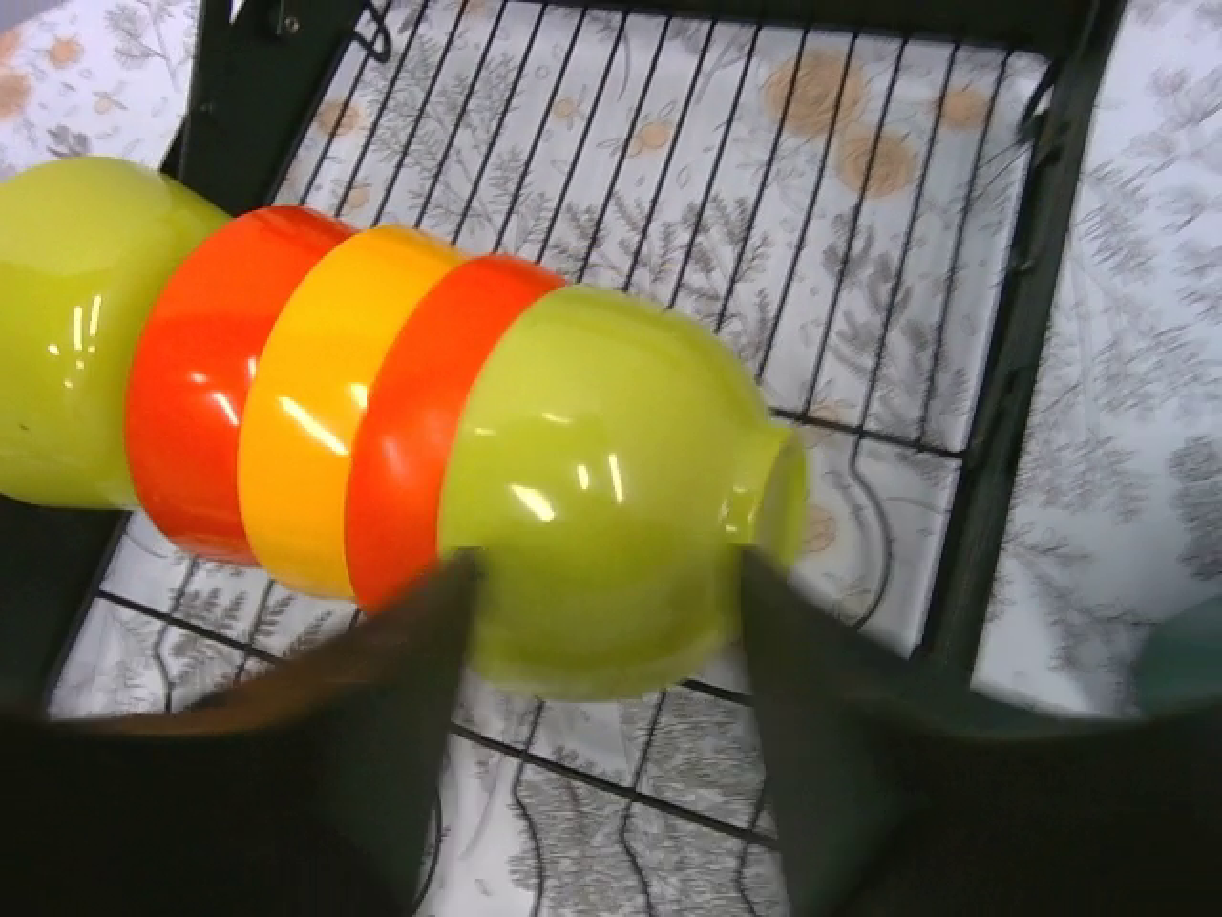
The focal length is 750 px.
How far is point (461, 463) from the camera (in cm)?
15.1
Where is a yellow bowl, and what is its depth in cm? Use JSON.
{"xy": [621, 453], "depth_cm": 14.6}
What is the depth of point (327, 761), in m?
0.073
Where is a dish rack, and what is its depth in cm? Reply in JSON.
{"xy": [837, 182], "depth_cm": 28.3}
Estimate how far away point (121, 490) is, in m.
0.217
